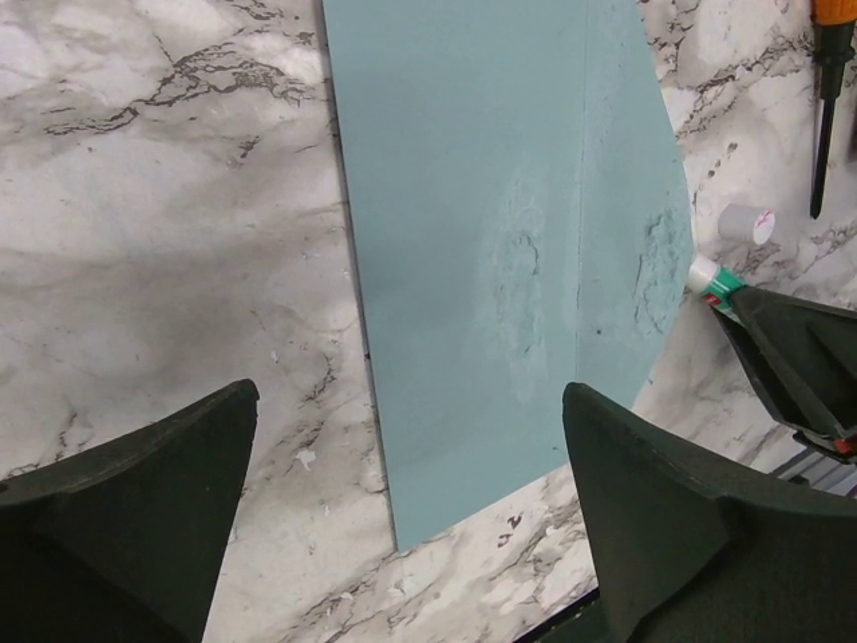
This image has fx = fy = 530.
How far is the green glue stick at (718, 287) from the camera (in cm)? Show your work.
Physical size ≈ 2.0 cm
Endpoints: (708, 303), (729, 272)
Size in the image = √((729 - 708)² + (303 - 272)²) = 37 px
Depth = focal length · physical size / size in the image = 530 · 2.0 / 37 = 28.6 cm
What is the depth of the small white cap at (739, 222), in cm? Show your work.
Physical size ≈ 2.8 cm
Endpoints: (720, 218), (773, 229)
Size in the image = √((773 - 720)² + (229 - 218)²) = 54 px
Depth = focal length · physical size / size in the image = 530 · 2.8 / 54 = 27.5 cm
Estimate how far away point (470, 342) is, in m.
0.222
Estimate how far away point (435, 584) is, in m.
0.261
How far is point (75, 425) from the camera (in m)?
0.153
